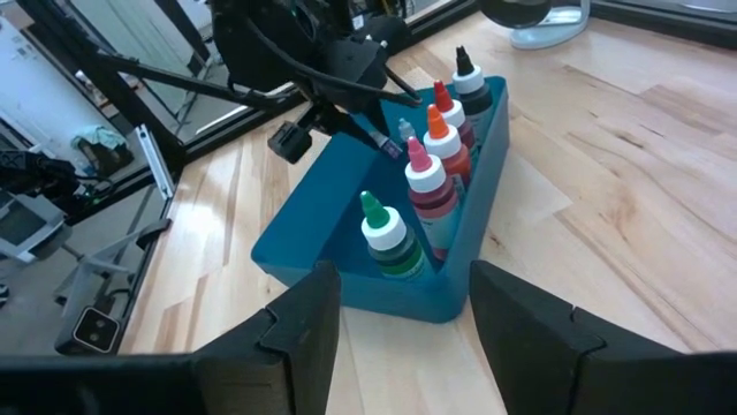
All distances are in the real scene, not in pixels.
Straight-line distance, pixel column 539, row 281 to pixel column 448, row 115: 0.150 meters.
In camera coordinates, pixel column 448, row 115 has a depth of 0.311 meters.
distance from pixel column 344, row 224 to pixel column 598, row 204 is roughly 0.247 meters
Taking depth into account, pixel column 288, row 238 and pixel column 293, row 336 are 0.314 meters apart.
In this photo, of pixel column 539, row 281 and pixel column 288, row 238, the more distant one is pixel column 288, row 238.
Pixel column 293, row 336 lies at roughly 0.064 meters from the camera.
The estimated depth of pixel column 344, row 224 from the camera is 0.423 meters.
